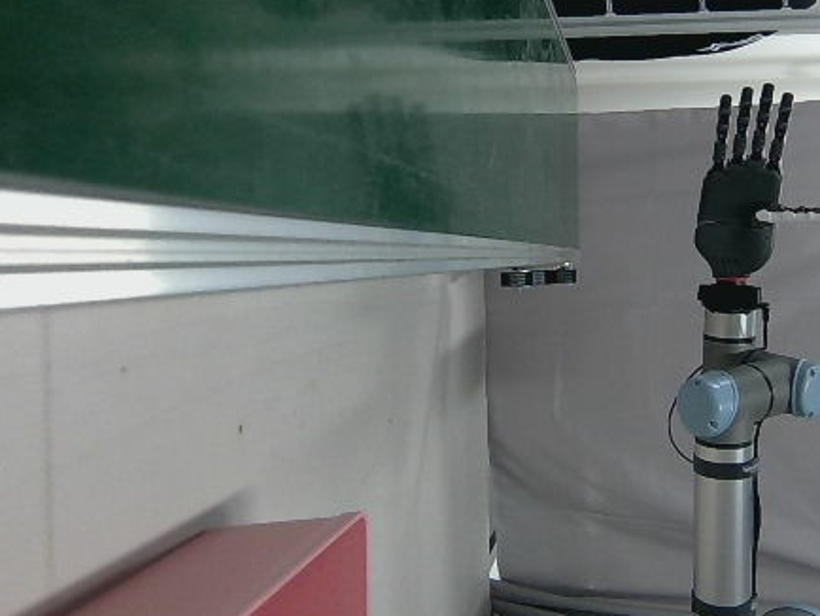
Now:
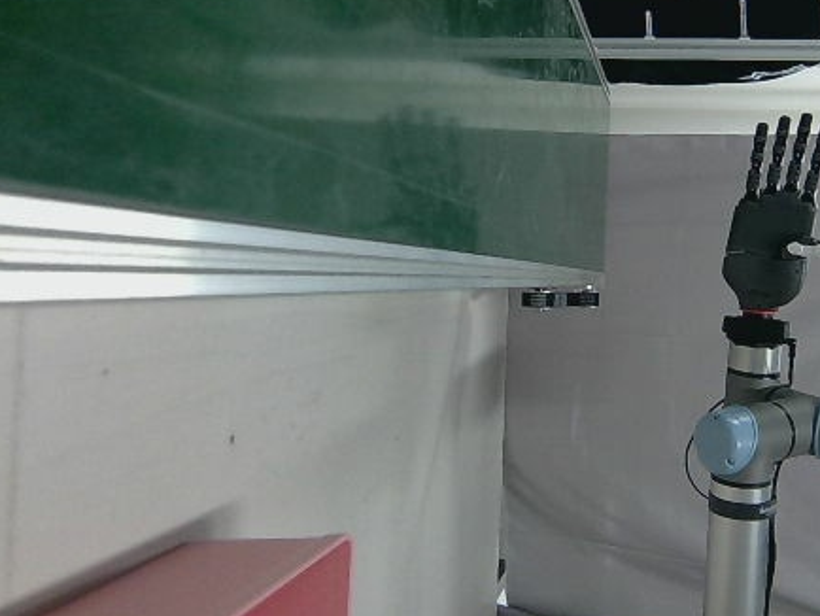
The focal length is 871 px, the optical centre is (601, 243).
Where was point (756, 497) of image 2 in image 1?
[739, 457]
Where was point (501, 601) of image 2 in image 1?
[493, 575]
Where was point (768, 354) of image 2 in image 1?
[742, 319]
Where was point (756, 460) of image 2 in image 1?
[737, 421]
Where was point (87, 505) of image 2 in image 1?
[115, 498]
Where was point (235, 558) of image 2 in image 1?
[257, 540]
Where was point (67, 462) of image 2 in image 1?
[94, 457]
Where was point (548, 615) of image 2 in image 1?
[541, 585]
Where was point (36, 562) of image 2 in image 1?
[73, 554]
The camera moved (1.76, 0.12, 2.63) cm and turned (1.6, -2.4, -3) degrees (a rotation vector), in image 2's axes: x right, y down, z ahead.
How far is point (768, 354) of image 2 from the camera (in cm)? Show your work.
Match in image 1: (742, 319)
Lens distortion: small
Without the rotation = (742, 319) rotated by (-1.6, 2.4, 3) degrees = (775, 353)
Disparity in x = 775 - 768 = 7 px, too small to triangulate
Estimated depth: about 115.0 cm
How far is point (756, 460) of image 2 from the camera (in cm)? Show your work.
Match in image 1: (737, 421)
Lens distortion: small
Without the rotation = (737, 421) rotated by (-1.6, 2.4, 3) degrees = (765, 456)
Disparity in x = 765 - 756 = 9 px, too small to triangulate
Estimated depth: about 104.1 cm
